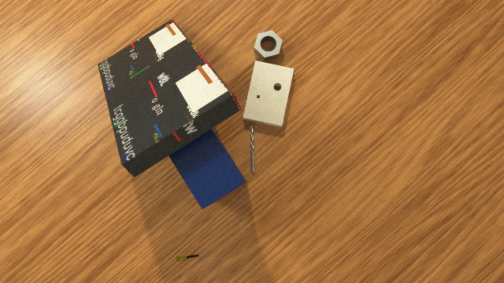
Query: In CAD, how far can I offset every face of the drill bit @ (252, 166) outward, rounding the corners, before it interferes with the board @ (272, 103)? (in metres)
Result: 0.006
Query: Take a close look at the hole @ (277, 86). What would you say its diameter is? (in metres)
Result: 0.010
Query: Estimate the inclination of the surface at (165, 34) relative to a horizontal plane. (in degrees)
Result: 43
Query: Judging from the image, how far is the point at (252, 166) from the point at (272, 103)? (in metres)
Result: 0.082
